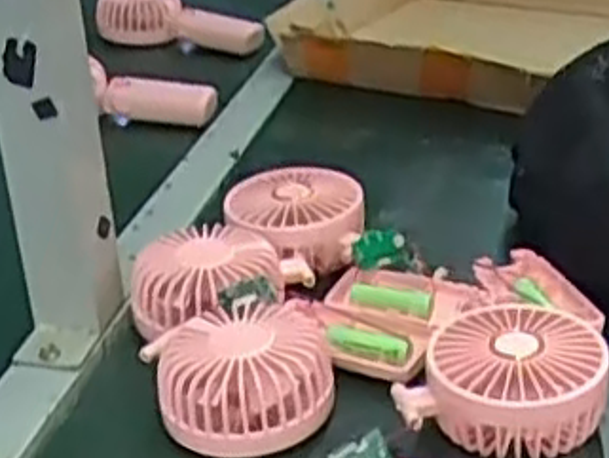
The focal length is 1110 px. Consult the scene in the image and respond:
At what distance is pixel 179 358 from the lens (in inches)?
22.75

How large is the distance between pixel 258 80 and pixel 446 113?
17.4cm

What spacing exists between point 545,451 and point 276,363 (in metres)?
0.141

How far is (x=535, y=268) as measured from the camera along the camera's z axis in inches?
27.04

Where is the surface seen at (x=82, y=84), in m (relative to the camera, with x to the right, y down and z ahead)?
(-0.118, -0.077, 0.599)

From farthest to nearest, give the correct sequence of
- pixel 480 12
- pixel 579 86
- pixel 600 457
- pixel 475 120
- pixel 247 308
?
pixel 480 12
pixel 475 120
pixel 579 86
pixel 247 308
pixel 600 457

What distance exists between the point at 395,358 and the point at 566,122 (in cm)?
23.2

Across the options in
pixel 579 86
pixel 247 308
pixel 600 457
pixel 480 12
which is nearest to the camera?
pixel 600 457

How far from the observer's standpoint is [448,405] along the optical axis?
1.779 ft

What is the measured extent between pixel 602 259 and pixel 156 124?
489 millimetres

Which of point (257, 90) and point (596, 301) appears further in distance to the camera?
point (257, 90)

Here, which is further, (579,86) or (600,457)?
(579,86)

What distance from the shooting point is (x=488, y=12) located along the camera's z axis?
4.204 feet

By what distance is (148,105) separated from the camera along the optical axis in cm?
101.5

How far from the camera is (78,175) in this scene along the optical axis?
0.627m

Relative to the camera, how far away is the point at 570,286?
659 mm

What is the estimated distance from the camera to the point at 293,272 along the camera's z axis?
0.678m

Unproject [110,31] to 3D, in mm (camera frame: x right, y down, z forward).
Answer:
(-216, -221, 1258)

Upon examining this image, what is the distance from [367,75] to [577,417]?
532 mm

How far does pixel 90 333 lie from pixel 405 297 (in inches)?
7.39

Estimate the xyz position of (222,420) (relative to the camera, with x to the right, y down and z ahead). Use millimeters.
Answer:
(-40, 95, 556)

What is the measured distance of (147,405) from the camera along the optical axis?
616 millimetres

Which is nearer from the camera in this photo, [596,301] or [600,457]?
[600,457]
